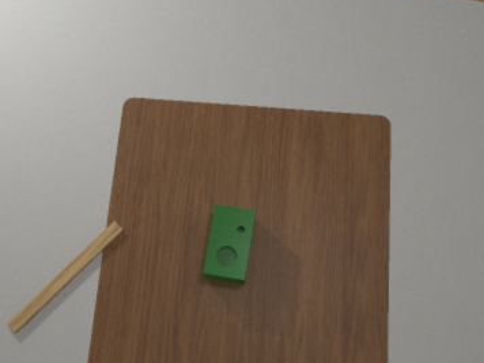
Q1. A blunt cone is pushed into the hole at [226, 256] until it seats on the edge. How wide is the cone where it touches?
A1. around 2.2 cm

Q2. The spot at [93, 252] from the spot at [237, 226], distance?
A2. around 16.4 cm

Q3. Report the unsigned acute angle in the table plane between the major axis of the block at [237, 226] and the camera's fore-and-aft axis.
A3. around 8°

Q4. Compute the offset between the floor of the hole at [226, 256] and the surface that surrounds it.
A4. around 0.7 cm

